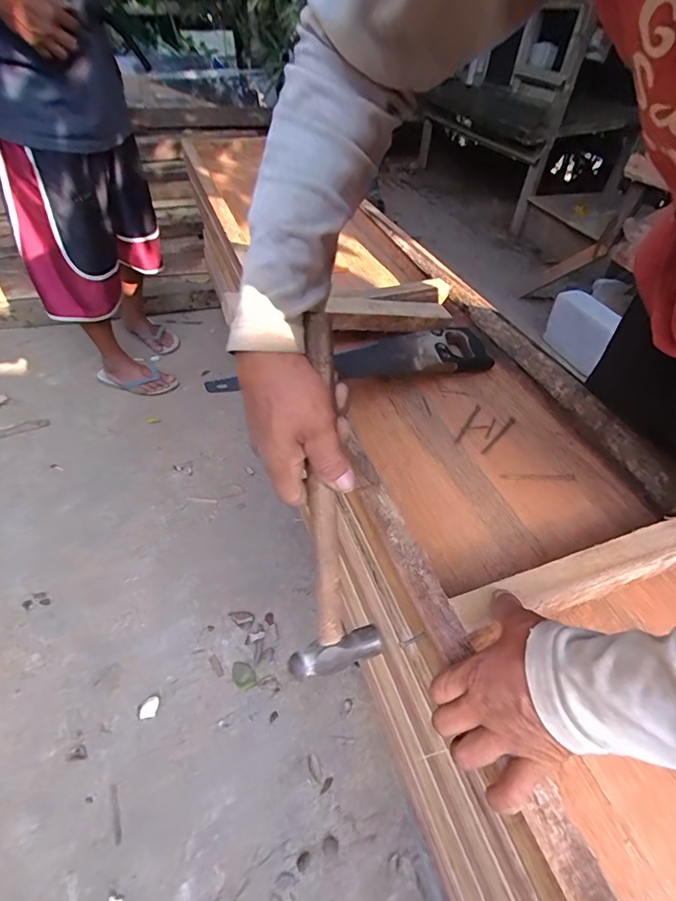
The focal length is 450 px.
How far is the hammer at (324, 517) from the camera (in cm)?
36.3
